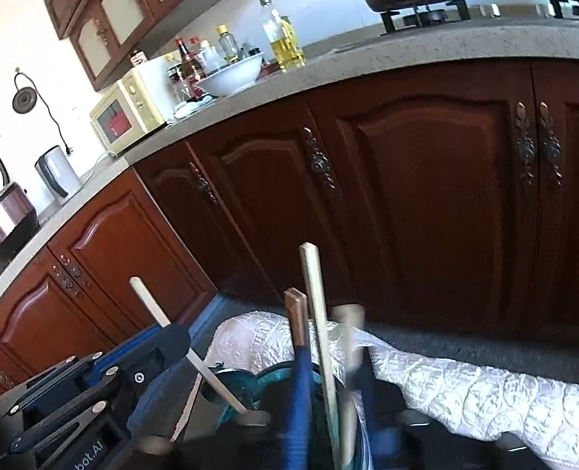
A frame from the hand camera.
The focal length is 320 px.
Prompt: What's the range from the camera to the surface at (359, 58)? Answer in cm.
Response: 44.6 cm from the camera.

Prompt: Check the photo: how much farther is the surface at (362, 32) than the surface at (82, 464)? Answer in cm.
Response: I'd say 81.5 cm.

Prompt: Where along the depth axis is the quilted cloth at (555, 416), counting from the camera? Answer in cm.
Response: 14.6 cm or so.

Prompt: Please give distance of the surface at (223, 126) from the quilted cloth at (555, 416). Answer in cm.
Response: They're about 78.0 cm apart.

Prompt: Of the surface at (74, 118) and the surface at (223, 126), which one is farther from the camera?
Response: That's the surface at (74, 118).

